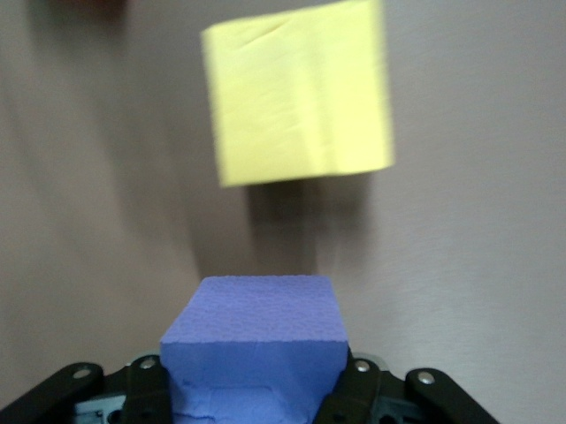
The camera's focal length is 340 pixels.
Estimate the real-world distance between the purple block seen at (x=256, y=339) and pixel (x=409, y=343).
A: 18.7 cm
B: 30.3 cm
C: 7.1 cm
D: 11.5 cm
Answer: D
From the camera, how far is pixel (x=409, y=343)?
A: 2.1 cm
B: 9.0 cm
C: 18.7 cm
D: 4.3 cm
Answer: C
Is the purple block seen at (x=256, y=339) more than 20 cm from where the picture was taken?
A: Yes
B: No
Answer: B
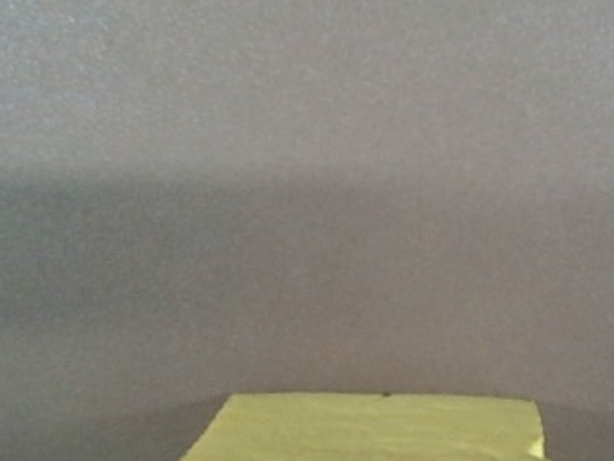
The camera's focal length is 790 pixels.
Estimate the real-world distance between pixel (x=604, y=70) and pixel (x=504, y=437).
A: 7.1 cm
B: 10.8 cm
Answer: A
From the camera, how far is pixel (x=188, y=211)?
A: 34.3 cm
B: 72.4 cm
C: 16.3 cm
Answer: C
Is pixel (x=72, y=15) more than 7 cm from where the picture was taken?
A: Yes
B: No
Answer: A
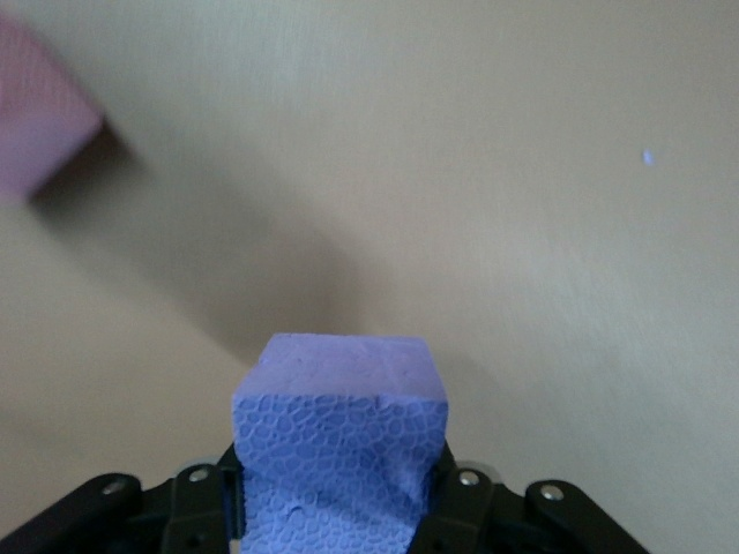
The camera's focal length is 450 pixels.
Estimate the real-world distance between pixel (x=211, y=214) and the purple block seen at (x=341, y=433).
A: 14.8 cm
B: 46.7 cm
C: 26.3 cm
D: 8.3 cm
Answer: A
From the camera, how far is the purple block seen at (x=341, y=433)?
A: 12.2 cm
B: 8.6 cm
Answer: A
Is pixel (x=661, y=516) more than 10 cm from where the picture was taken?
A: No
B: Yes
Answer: B
